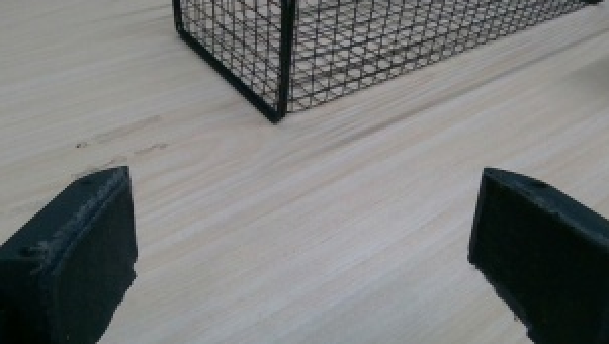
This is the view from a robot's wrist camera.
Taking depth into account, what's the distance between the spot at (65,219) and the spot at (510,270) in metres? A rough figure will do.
roughly 0.08m

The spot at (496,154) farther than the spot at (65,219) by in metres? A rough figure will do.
roughly 0.19m

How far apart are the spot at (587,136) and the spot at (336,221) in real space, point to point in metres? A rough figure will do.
roughly 0.17m

